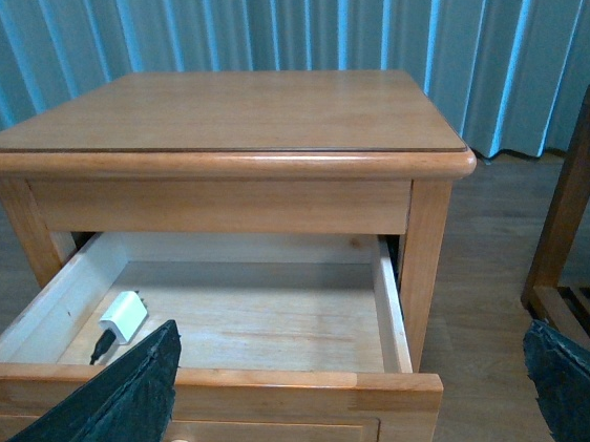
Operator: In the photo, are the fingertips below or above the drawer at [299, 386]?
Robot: above
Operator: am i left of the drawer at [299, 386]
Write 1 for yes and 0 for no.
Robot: 0
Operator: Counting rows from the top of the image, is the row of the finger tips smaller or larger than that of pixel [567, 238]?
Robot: larger
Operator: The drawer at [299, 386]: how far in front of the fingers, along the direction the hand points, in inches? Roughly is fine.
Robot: 4 inches
